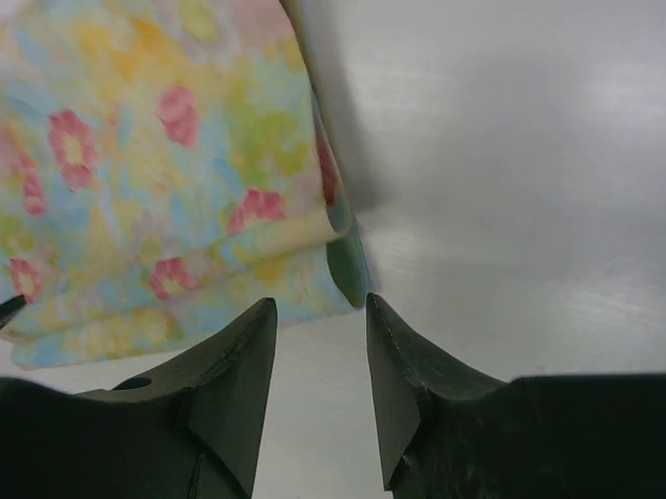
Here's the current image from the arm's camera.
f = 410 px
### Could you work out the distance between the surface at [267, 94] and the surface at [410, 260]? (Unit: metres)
0.112 metres

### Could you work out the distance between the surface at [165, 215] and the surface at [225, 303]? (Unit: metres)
0.066 metres

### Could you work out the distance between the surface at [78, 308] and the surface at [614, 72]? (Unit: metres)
0.363 metres

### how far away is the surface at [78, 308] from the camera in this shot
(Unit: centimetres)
31.5 centimetres

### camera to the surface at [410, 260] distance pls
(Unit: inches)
8.5 inches

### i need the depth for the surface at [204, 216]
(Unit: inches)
9.6 inches

